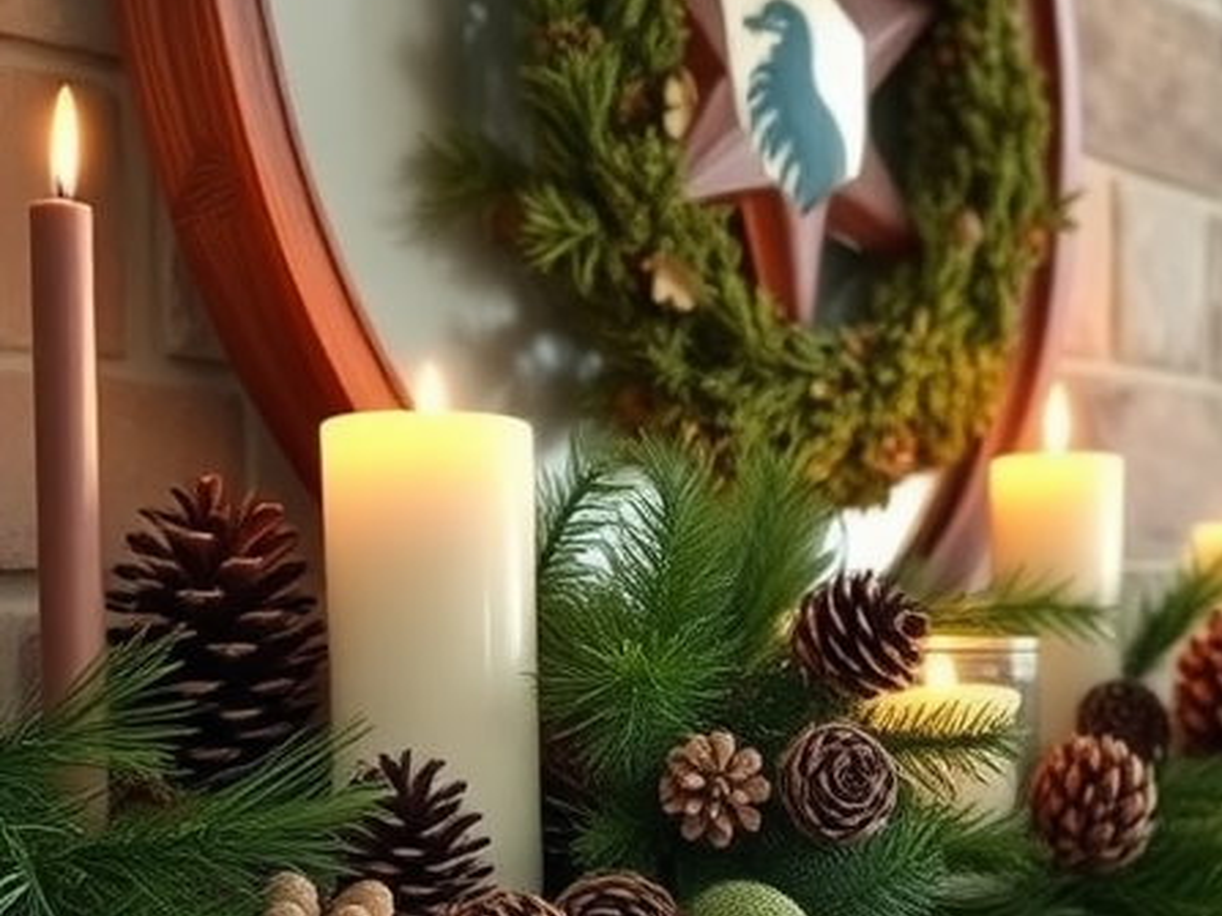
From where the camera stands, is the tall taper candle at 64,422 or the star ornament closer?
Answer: tall taper candle
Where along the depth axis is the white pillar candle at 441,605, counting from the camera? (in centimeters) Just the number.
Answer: 142
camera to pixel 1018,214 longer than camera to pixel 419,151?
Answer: Yes
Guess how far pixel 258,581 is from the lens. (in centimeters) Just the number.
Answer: 138
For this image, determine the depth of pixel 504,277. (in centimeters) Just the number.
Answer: 163
